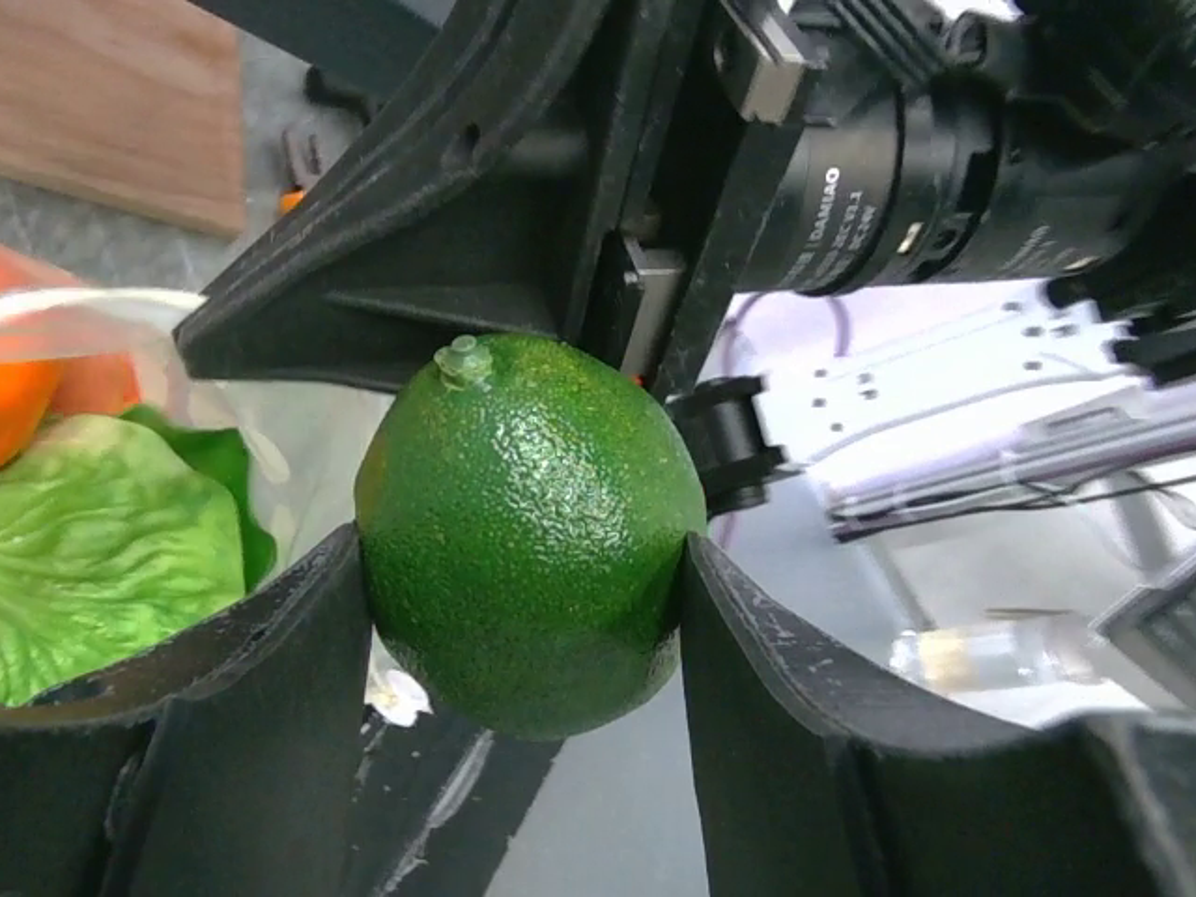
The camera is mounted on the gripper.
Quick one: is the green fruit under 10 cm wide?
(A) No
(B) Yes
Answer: B
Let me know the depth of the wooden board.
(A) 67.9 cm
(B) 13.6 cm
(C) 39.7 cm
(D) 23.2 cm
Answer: C
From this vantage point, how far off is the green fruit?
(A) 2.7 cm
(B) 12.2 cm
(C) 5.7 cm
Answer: B
